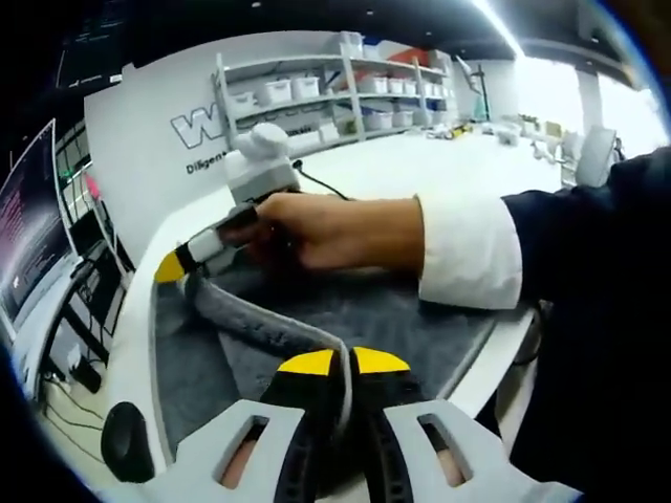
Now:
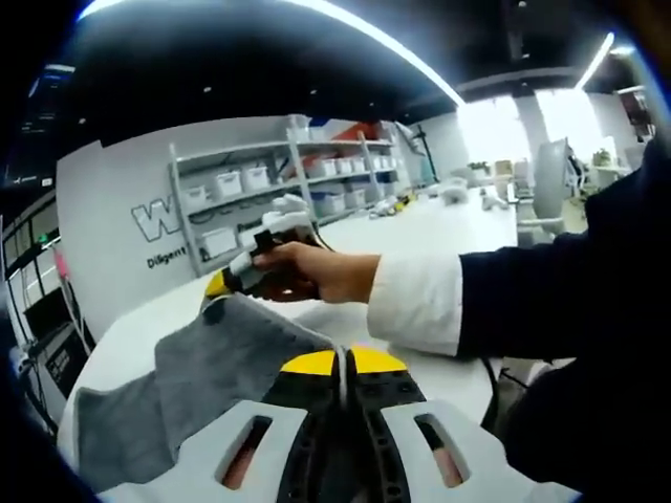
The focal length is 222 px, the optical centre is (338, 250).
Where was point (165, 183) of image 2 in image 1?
[208, 93]
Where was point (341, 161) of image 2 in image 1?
[392, 81]
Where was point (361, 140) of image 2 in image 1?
[414, 65]
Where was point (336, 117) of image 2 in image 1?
[389, 39]
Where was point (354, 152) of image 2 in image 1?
[406, 75]
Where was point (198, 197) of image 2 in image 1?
[245, 103]
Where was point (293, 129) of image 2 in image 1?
[346, 45]
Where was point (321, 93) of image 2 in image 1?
[377, 15]
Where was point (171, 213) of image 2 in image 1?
[214, 120]
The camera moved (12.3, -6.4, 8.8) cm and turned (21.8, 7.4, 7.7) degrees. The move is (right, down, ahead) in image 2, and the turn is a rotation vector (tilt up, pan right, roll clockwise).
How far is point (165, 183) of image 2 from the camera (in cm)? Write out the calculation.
In image 1: (208, 93)
Lens distortion: too large to triangulate
Estimated depth ≈ 205.3 cm
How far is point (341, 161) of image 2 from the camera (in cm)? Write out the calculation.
In image 1: (392, 81)
Lens distortion: too large to triangulate
Estimated depth ≈ 328.5 cm
